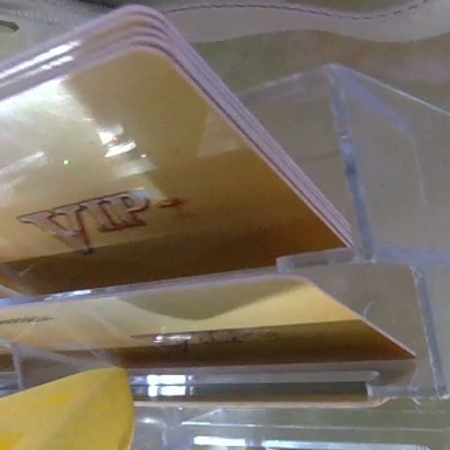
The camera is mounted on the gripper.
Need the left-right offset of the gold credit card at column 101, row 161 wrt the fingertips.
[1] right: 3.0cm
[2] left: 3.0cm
[2] left: 3.0cm
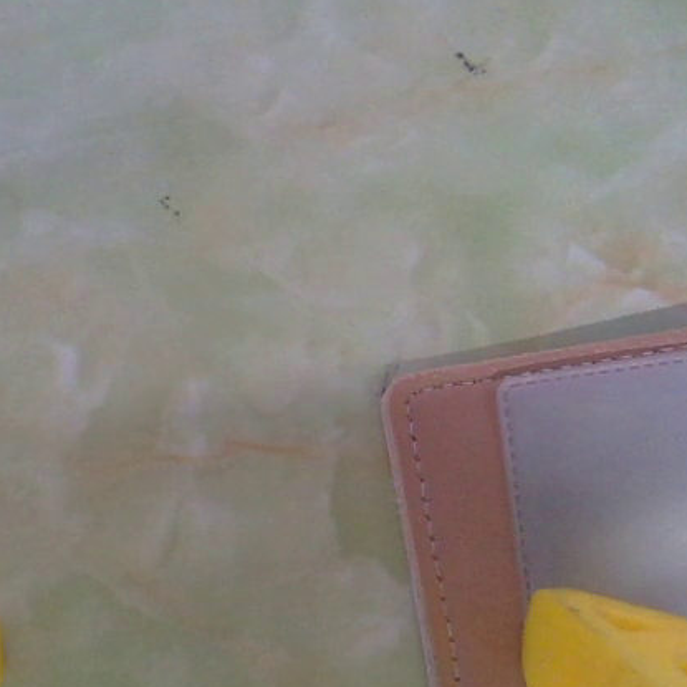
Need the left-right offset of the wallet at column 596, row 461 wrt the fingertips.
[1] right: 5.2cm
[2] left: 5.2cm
[1] right: 5.2cm
